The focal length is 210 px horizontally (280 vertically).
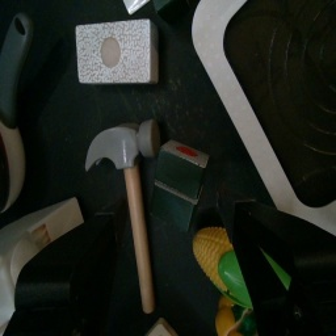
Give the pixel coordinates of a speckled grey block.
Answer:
[119, 52]

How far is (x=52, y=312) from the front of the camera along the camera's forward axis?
69 millimetres

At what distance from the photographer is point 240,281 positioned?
155 mm

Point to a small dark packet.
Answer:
(177, 195)

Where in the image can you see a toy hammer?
(137,210)

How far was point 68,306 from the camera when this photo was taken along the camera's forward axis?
2.71 inches

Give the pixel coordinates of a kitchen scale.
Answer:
(243,92)

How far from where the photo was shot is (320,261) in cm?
7.2

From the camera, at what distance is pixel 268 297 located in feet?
0.334

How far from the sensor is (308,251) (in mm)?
73
